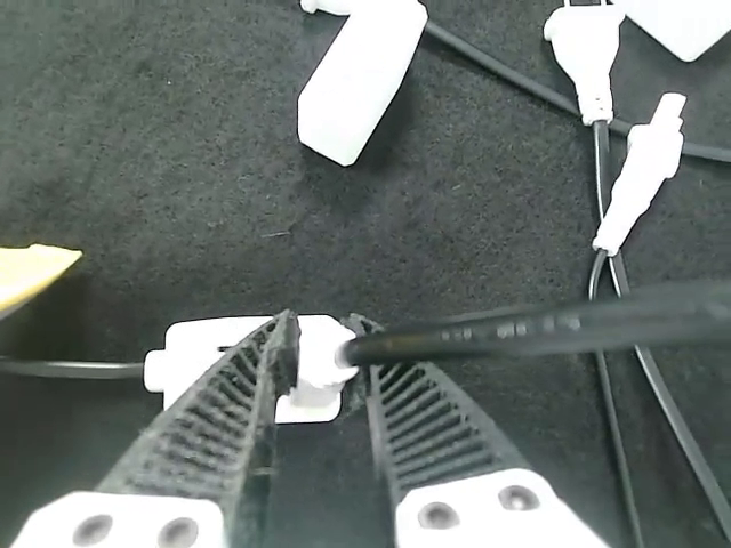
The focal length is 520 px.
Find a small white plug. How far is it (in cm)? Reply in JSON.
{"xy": [656, 142], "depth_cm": 15.9}
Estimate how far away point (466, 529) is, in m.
0.072
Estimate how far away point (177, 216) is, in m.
0.169
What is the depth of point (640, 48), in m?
0.180
